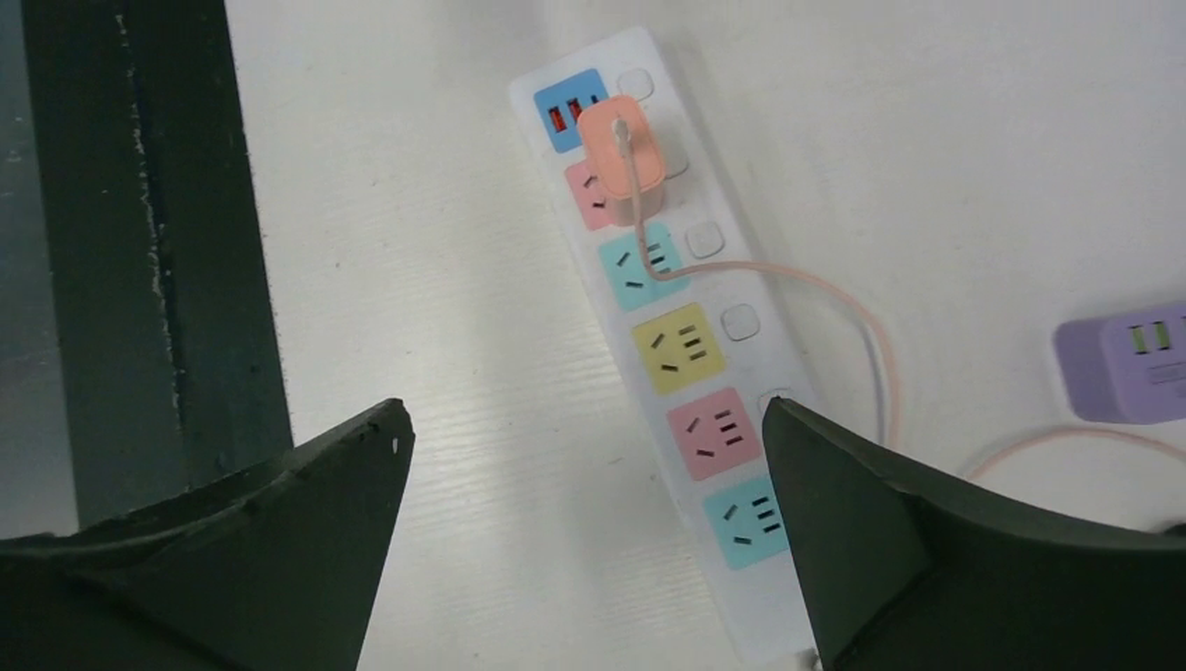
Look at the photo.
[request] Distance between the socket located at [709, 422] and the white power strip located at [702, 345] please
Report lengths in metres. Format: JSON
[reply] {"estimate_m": 0.034}
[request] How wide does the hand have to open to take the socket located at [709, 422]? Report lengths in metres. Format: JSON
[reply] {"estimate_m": 0.033}
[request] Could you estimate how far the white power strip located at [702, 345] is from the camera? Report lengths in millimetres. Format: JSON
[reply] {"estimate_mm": 270}
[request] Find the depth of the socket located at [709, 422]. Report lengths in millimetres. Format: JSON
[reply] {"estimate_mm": 265}
